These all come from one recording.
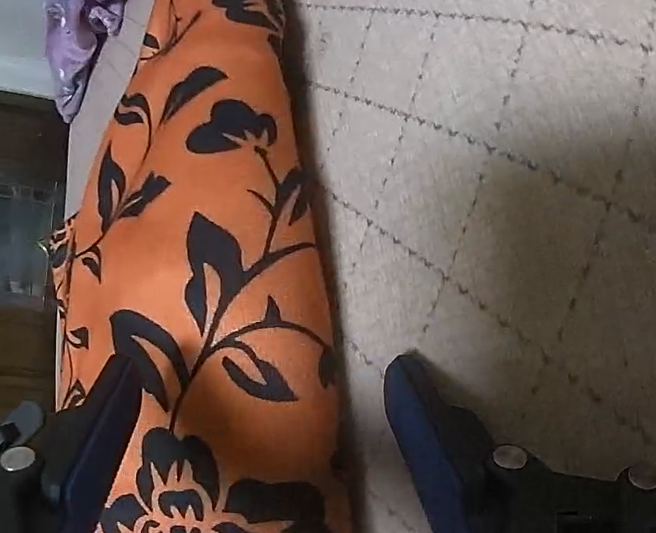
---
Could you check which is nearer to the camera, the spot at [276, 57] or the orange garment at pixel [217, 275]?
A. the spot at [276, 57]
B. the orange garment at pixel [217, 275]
B
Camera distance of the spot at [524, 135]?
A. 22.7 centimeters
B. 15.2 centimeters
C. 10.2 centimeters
C
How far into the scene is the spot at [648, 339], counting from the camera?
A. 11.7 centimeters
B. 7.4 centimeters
B
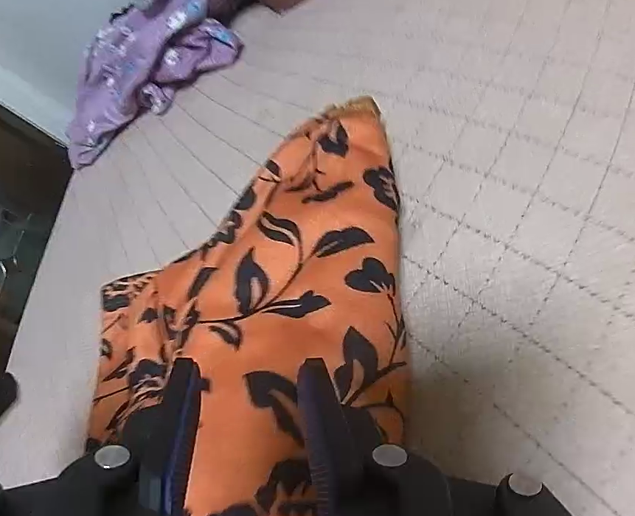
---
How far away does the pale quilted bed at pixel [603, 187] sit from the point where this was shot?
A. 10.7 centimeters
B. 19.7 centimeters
B
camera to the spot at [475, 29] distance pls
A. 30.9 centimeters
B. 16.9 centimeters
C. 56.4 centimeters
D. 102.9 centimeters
A
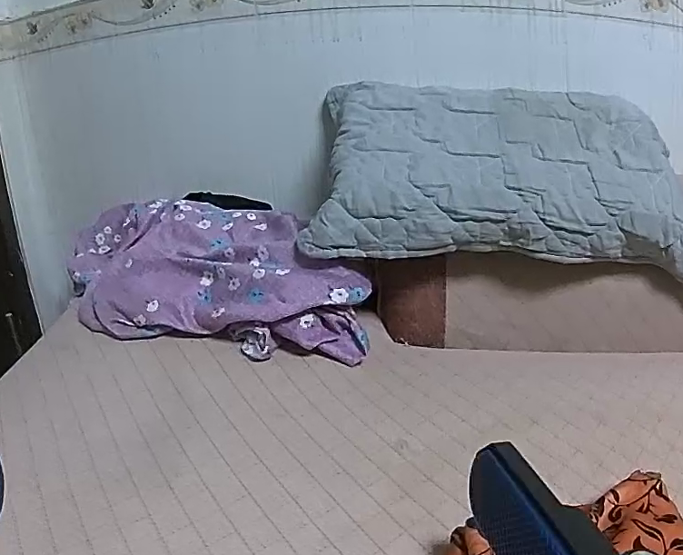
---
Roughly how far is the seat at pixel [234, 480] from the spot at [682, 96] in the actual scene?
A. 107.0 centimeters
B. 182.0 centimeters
A
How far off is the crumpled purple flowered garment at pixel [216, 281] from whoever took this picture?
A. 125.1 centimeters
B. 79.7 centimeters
B
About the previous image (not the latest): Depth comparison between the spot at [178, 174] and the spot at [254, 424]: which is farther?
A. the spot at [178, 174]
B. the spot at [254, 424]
A
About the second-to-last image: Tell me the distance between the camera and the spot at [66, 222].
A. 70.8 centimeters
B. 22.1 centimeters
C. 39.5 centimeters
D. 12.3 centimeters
A
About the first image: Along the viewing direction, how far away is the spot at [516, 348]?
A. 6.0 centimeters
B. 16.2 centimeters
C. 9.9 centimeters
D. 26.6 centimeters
C
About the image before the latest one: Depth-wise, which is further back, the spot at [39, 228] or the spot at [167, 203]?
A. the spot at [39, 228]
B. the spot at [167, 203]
A
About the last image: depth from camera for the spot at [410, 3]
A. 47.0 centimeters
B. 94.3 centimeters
B
